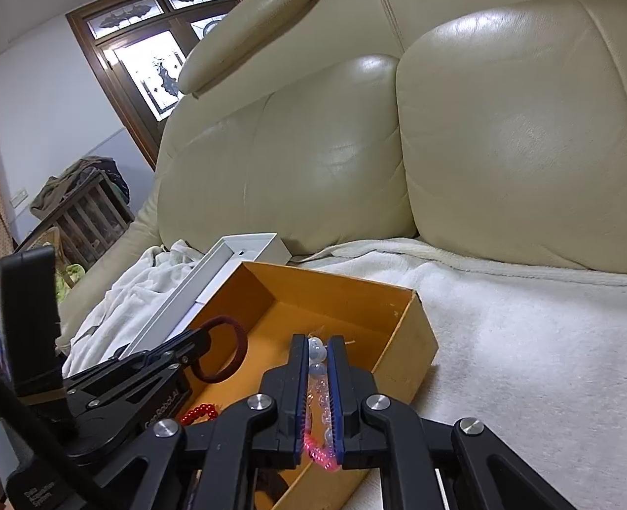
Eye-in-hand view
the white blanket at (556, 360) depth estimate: 0.145 meters
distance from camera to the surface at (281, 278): 0.281 meters
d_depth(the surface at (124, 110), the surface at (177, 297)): 1.803 meters
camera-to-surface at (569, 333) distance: 0.153 meters
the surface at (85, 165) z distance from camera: 1.696 meters
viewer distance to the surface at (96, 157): 1.816 meters
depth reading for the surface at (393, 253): 0.319 meters
